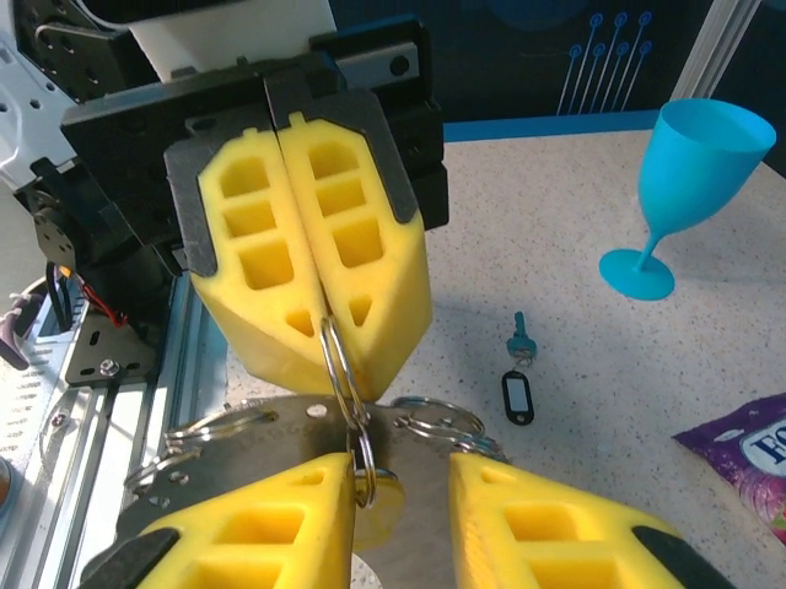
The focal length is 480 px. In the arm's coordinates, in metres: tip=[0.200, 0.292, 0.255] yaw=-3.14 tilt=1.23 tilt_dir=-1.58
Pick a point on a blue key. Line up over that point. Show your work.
Blue key: at (522, 331)
Going straight down, the gripper lands at: (398, 504)
Gap right in the picture: about 0.123 m
Gap up in the picture: about 0.244 m
Picture right, in the arm's axes = (cos(yaw), sin(yaw)) = (cos(-3.14), sin(-3.14)) = (-1.000, -0.002)
Picture up, in the arm's axes = (-sin(yaw), cos(yaw)) = (0.002, -1.000)
Move = gap right * picture right + gap up * picture up = 0.123 * (-1.000, -0.002) + 0.244 * (0.002, -1.000) = (-0.123, -0.244) m
Target = tip + move = (0.200, 0.292) + (-0.123, -0.244) = (0.077, 0.048) m
Distance to move = sqrt((-0.123)^2 + (-0.244)^2) = 0.273 m
Lined up to begin with (within 0.02 m)? 0.273 >= 0.02, so no
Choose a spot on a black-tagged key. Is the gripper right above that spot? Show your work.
Black-tagged key: at (518, 396)
Going straight down, the gripper lands at: (398, 504)
Gap right in the picture: about 0.108 m
Gap up in the picture: about 0.176 m
Picture right, in the arm's axes = (cos(yaw), sin(yaw)) = (cos(-3.14), sin(-3.14)) = (-1.000, -0.002)
Picture up, in the arm's axes = (-sin(yaw), cos(yaw)) = (0.002, -1.000)
Move = gap right * picture right + gap up * picture up = 0.108 * (-1.000, -0.002) + 0.176 * (0.002, -1.000) = (-0.108, -0.176) m
Target = tip + move = (0.200, 0.292) + (-0.108, -0.176) = (0.092, 0.116) m
Distance to move = sqrt((-0.108)^2 + (-0.176)^2) = 0.206 m
Lined up (within 0.02 m)? 0.206 >= 0.02, so no
